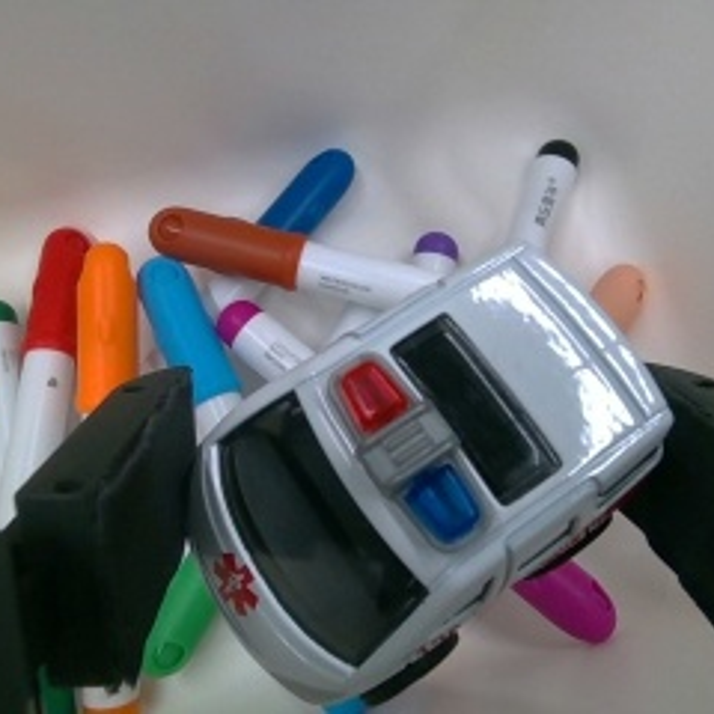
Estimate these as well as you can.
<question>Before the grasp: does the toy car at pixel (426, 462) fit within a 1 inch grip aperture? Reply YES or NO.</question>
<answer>NO</answer>
